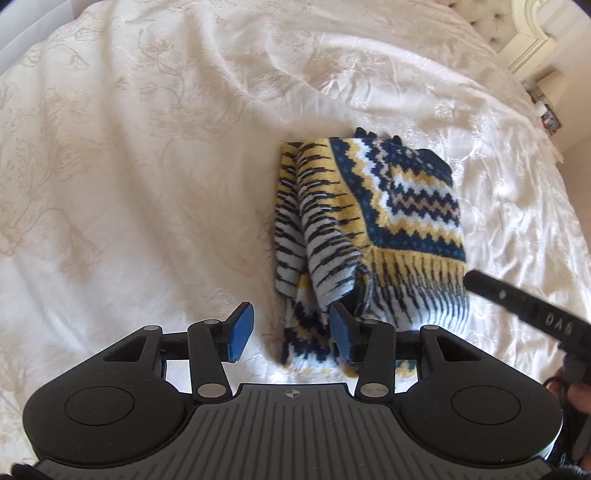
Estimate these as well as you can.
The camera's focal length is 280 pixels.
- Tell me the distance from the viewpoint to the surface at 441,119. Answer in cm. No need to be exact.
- about 42 centimetres
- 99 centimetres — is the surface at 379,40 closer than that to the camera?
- yes
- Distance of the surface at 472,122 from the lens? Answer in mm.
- about 453 millimetres
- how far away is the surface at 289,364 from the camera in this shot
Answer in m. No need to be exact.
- about 0.20 metres
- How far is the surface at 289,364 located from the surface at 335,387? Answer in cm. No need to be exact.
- about 15 centimetres
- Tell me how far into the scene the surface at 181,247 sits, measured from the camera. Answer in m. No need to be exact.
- about 0.21 metres
